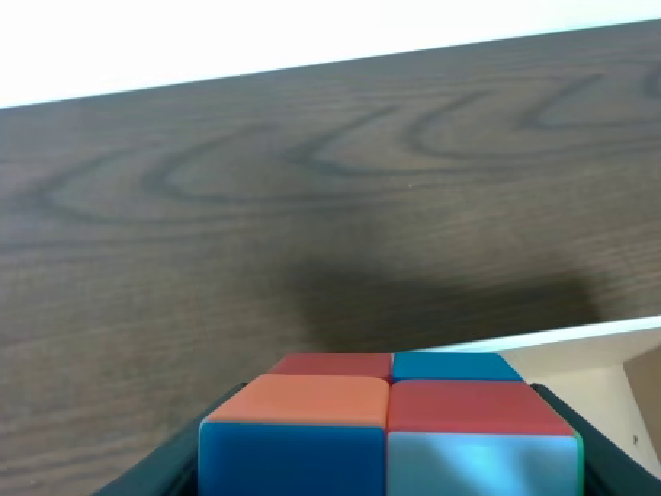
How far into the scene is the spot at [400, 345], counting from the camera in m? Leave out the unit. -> 0.304
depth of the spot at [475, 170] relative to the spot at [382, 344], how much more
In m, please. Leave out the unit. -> 0.062
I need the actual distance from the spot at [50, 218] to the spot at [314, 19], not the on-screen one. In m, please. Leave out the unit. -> 0.251
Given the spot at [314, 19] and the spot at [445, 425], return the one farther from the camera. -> spot at [314, 19]
